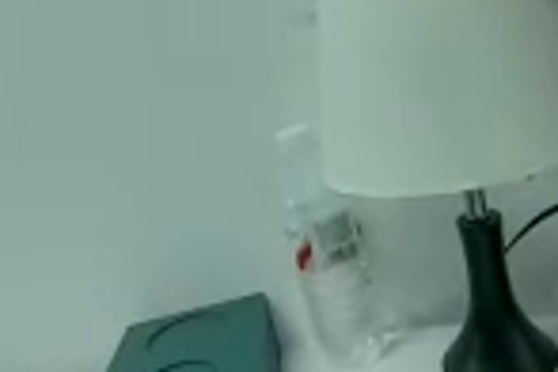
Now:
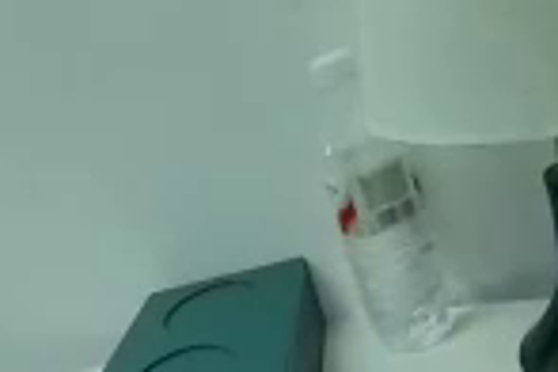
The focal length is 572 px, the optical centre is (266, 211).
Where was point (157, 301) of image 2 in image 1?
[137, 331]
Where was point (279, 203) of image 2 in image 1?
[243, 246]
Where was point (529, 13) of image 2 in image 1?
[448, 109]
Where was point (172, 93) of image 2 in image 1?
[156, 152]
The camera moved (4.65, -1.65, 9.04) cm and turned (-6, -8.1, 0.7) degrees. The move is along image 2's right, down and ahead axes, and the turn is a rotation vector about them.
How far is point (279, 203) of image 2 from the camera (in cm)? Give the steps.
Same point in image 1: (243, 246)
Lens distortion: small
Corrected for the turn = (243, 246) rotated by (6, 8.1, -0.7) degrees = (324, 186)
Disparity in x = 324 - 279 = 45 px
Pixels from centre = 324 - 266 = 58 px
Depth = (focal length × move right - pixels from centre × move ahead) / disparity = (572 × 4.65 - 58 × 9.04) / 45 = (2659.8 - 524.32) / 45 = 2135.48 / 45 = 47.5 cm
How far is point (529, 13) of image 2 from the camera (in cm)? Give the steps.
Same point in image 1: (448, 109)
Lens distortion: too large to triangulate
Depth by eye ≈ 19.5 cm
